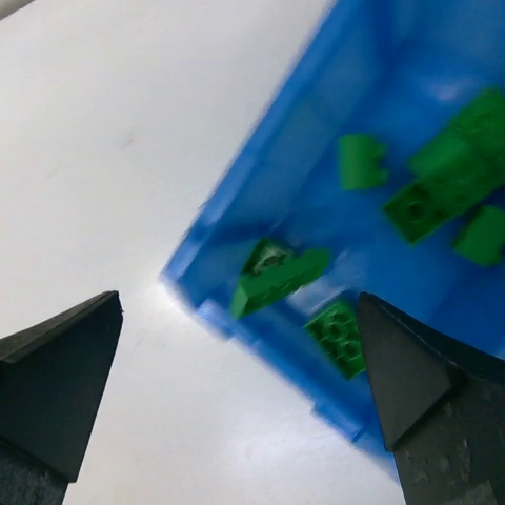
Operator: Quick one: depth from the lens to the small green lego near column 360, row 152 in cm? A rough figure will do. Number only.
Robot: 25
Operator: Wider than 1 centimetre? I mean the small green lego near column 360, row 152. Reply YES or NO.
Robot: YES
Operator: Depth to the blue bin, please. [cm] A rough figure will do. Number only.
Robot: 27
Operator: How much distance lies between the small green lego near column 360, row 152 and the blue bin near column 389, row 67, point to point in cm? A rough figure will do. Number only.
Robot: 7
